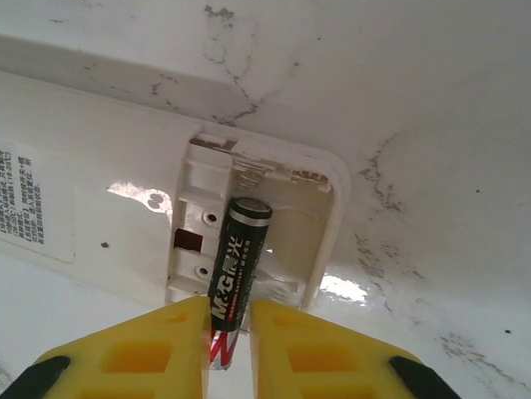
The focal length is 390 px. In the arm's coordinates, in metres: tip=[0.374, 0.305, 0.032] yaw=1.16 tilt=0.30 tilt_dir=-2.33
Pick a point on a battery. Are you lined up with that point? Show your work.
Battery: pixel (240, 262)
Going straight down, the gripper lands at: (233, 312)
Gap right in the image ≈ 0.002 m
Gap up in the image ≈ 0.014 m
Image right, in the arm's axes = (cos(yaw), sin(yaw)) = (cos(1.16), sin(1.16)) = (0.399, 0.917)
Image up, in the arm's axes = (-sin(yaw), cos(yaw)) = (-0.917, 0.399)
Move = gap right × image right + gap up × image up = 0.002 × (0.399, 0.917) + 0.014 × (-0.917, 0.399) = (-0.012, 0.007) m
Goal = tip + move = (0.374, 0.305) + (-0.012, 0.007) = (0.362, 0.312) m
Length of the move = √((-0.012)² + 0.007²) = 0.014 m
Lined up (within 0.02 m)? 0.014 < 0.02, so yes
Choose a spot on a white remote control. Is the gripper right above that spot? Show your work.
White remote control: pixel (59, 192)
Going straight down, the gripper lands at: (233, 312)
Gap right in the image ≈ -0.043 m
Gap up in the image ≈ 0.027 m
Image right, in the arm's axes = (cos(yaw), sin(yaw)) = (cos(1.16), sin(1.16)) = (0.399, 0.917)
Image up, in the arm's axes = (-sin(yaw), cos(yaw)) = (-0.917, 0.399)
Move = gap right × image right + gap up × image up = -0.043 × (0.399, 0.917) + 0.027 × (-0.917, 0.399) = (-0.042, -0.029) m
Goal = tip + move = (0.374, 0.305) + (-0.042, -0.029) = (0.332, 0.276) m
Length of the move = √((-0.042)² + (-0.029)²) = 0.051 m
Lined up (within 0.02 m)? 0.051 ≥ 0.02, so no
